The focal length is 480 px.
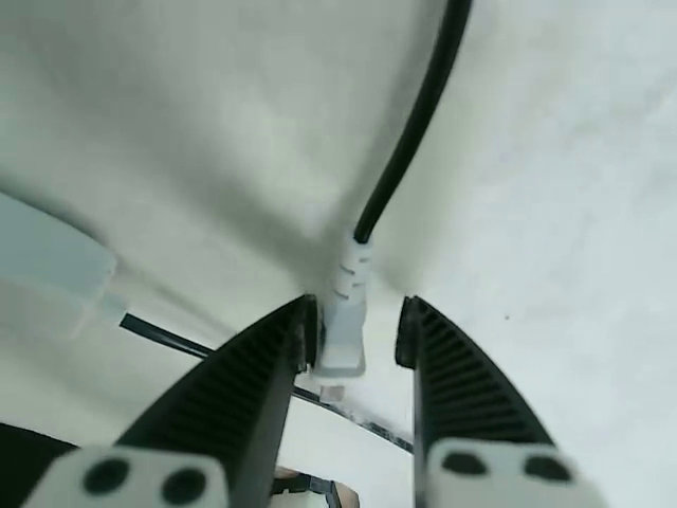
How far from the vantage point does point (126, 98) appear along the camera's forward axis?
0.314ft

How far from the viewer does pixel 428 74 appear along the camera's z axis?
0.083 metres

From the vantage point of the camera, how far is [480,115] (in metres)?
0.090

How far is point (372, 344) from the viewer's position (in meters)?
0.149

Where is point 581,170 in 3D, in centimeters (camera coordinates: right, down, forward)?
(4.7, -1.7, 9.6)

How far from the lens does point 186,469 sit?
74 mm

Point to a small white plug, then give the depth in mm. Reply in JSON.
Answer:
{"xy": [341, 323], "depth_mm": 121}

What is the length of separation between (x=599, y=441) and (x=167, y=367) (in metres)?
0.160

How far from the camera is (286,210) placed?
0.369ft

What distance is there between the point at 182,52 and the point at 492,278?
0.086 metres

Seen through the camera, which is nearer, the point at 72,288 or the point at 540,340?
the point at 72,288

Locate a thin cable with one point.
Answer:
(160,333)

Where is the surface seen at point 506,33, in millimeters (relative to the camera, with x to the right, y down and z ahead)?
(26, -37, 79)

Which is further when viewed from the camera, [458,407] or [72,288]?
[72,288]

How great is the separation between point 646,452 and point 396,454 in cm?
9.6

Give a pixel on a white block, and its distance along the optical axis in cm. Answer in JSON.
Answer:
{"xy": [53, 259], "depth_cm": 11.4}

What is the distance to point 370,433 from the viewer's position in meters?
0.193

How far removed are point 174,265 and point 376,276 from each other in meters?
0.055

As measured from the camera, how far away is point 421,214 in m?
0.109

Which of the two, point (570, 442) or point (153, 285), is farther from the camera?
point (570, 442)
